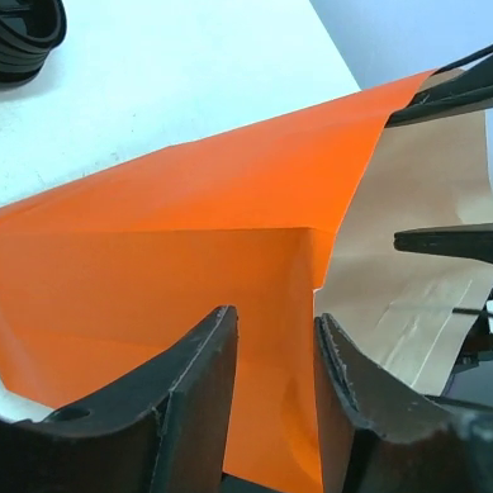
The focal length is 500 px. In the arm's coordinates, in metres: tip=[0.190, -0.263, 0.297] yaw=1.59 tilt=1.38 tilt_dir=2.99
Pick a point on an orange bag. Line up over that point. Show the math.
Orange bag: at (166, 271)
Going straight down, the gripper lands at: (31, 414)
Offset right in the image ≈ -0.015 m (measured in the arm's xy plane; from this camera angle, the point appears right of the landing spot)
Offset up in the image ≈ 0.027 m
Image right, in the arm's axes = (cos(yaw), sin(yaw)) = (cos(1.59), sin(1.59)) = (-0.019, 1.000)
Image up, in the arm's axes = (-sin(yaw), cos(yaw)) = (-1.000, -0.019)
Move = offset right * image right + offset up * image up = -0.015 * (-0.019, 1.000) + 0.027 * (-1.000, -0.019) = (-0.027, -0.016) m
Target = tip + move = (0.190, -0.263) + (-0.027, -0.016) = (0.163, -0.279) m
Distance to move = sqrt((-0.027)^2 + (-0.016)^2) = 0.031 m
Lined up before the move (within 0.02 m)? 0.031 >= 0.02, so no
